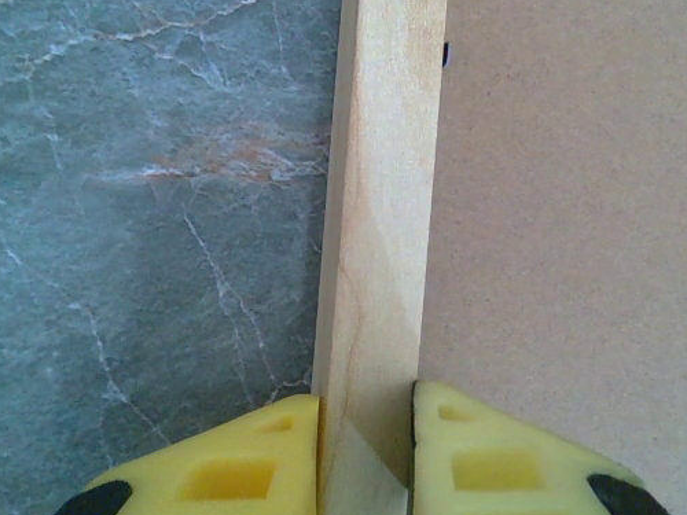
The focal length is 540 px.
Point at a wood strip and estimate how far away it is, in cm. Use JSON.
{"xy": [375, 239], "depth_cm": 9.5}
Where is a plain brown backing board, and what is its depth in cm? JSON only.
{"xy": [620, 276], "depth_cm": 12.0}
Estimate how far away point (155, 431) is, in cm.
9.3
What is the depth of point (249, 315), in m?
0.097
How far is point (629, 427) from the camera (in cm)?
12.3
